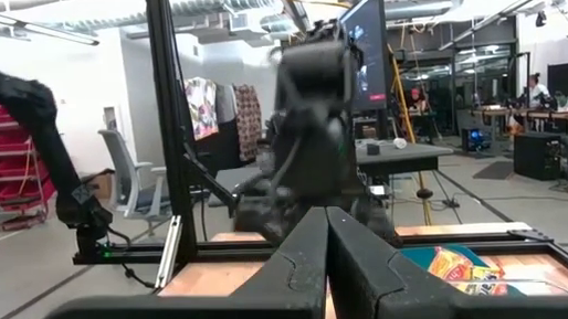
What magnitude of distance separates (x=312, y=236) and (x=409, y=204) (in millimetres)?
3345

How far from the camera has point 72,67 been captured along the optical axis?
15.215ft

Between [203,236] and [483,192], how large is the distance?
3.551 meters

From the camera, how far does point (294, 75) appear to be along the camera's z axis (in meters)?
0.359

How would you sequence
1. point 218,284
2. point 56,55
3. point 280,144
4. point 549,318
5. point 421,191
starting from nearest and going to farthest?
point 549,318 → point 280,144 → point 218,284 → point 421,191 → point 56,55

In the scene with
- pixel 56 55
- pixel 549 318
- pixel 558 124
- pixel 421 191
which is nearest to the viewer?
pixel 549 318

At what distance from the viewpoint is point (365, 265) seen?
7.0 cm

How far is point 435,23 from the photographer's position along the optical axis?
4.966m

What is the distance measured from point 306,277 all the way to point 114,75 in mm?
5259

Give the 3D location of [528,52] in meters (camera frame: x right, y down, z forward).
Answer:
(3.285, -1.438, 4.652)

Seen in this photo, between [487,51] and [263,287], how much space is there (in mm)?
5828

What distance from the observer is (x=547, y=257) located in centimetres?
63.3

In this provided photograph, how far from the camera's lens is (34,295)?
2.472m

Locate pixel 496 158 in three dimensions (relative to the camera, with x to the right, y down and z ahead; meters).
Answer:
(3.071, -0.017, 5.040)

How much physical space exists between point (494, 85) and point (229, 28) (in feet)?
12.525

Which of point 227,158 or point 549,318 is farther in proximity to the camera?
point 227,158

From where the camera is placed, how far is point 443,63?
16.279ft

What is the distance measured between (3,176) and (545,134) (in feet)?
19.265

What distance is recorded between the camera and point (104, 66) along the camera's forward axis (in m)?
4.690

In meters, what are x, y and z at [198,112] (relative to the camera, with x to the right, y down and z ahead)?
(-1.074, -0.600, 4.540)

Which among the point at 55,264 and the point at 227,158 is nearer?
the point at 55,264

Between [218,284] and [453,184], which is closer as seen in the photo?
[218,284]

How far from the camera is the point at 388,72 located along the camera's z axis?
1059 mm
